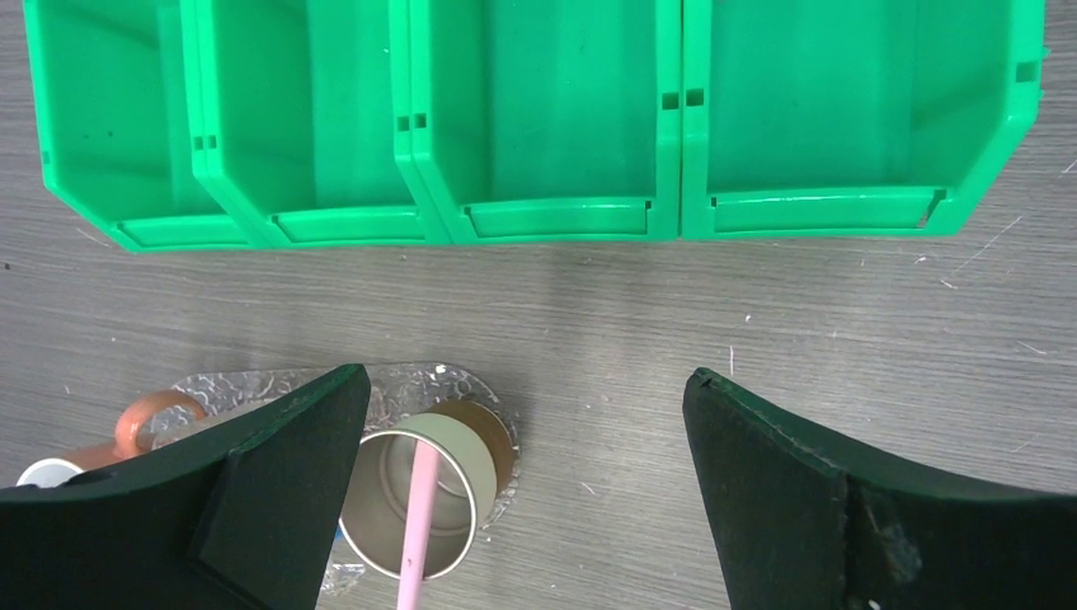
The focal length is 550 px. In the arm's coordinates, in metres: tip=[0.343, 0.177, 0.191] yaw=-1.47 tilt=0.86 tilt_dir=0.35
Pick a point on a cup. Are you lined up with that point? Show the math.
Cup: pixel (461, 428)
Where the gripper would land if it went straight down: (609, 328)
Gap right in the image: about -0.070 m
Gap up in the image: about -0.050 m
Image right, in the arm's axes = (cos(yaw), sin(yaw)) = (cos(-1.47), sin(-1.47)) = (0.101, -0.995)
Image up, in the arm's axes = (-sin(yaw), cos(yaw)) = (0.995, 0.101)
Move = gap right * image right + gap up * image up = -0.070 * (0.101, -0.995) + (-0.050) * (0.995, 0.101) = (-0.057, 0.065) m
Goal = tip + move = (0.343, 0.177) + (-0.057, 0.065) = (0.286, 0.242) m
Length of the move = sqrt((-0.057)^2 + 0.065^2) = 0.086 m
Lined up (within 0.02 m)? 0.086 >= 0.02, so no
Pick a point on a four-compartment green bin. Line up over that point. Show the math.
Four-compartment green bin: pixel (259, 123)
Where the gripper would land if it went straight down: (609, 328)
Gap right in the image: about -0.190 m
Gap up in the image: about 0.117 m
Image right, in the arm's axes = (cos(yaw), sin(yaw)) = (cos(-1.47), sin(-1.47)) = (0.101, -0.995)
Image up, in the arm's axes = (-sin(yaw), cos(yaw)) = (0.995, 0.101)
Move = gap right * image right + gap up * image up = -0.190 * (0.101, -0.995) + 0.117 * (0.995, 0.101) = (0.097, 0.201) m
Goal = tip + move = (0.343, 0.177) + (0.097, 0.201) = (0.440, 0.378) m
Length of the move = sqrt(0.097^2 + 0.201^2) = 0.223 m
Lined up before moving (within 0.02 m)? 0.223 >= 0.02, so no
